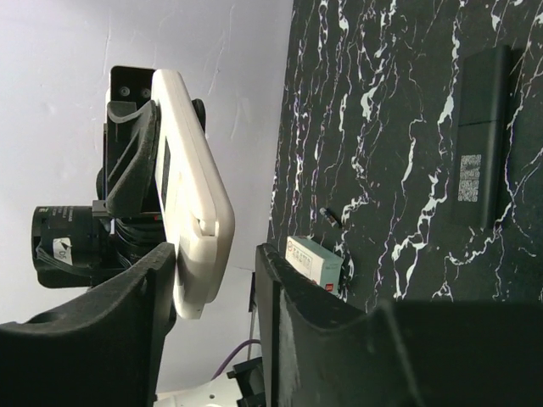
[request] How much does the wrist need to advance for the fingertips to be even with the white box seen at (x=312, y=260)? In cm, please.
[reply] 20.0
